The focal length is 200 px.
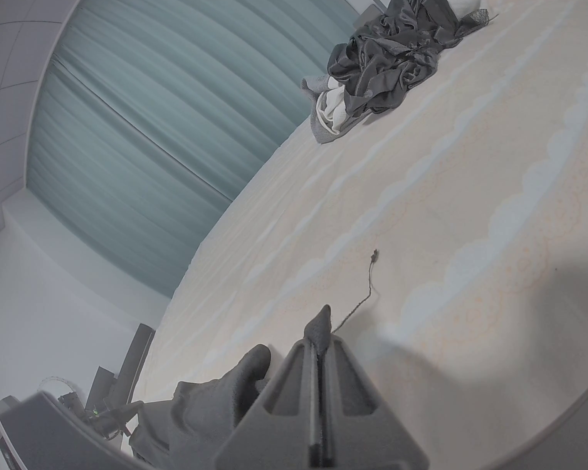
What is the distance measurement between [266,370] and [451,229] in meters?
0.144

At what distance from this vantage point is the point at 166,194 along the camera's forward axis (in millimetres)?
1572

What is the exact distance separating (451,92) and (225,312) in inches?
14.53

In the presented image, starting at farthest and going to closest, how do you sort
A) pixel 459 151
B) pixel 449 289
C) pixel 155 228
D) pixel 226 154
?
pixel 155 228 → pixel 226 154 → pixel 459 151 → pixel 449 289

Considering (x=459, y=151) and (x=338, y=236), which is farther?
(x=338, y=236)

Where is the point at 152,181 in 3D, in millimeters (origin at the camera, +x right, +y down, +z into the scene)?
(-1227, -451, 1499)

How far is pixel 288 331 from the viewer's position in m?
0.135

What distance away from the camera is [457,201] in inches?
3.35

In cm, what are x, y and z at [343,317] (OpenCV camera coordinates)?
(2.8, 4.7, 10.6)

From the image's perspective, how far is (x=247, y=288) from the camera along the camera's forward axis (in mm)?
239

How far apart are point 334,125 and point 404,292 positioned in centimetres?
29.6

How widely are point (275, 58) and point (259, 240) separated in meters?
1.421

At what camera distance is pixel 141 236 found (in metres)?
1.780

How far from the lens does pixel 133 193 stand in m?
1.536

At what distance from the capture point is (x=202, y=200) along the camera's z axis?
1625 millimetres

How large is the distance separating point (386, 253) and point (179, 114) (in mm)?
1705

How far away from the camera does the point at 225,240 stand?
0.598m

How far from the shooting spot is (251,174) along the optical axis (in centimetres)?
152.4

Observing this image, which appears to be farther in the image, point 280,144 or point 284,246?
point 280,144

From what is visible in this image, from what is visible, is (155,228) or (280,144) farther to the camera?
(155,228)

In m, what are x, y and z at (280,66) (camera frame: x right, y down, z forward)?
(-0.117, -1.140, 1.113)

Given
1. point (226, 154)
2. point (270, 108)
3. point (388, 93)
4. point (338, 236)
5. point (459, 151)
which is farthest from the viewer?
point (226, 154)

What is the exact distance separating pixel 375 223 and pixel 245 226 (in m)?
0.387
